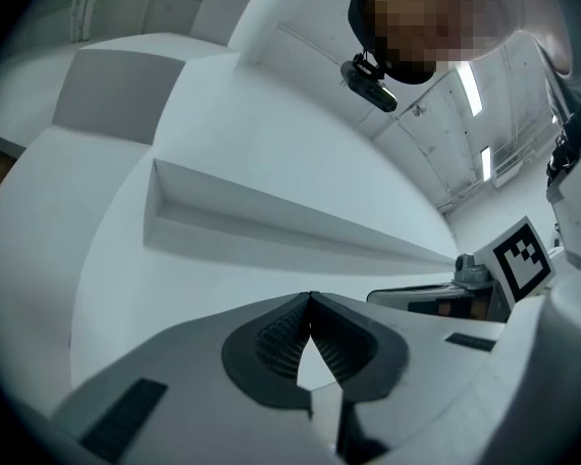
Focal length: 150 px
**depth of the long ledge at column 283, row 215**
About 46.6 cm.

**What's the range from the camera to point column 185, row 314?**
It's about 30.9 cm away.

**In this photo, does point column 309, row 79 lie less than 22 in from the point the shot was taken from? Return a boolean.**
false

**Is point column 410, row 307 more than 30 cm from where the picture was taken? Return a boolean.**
false

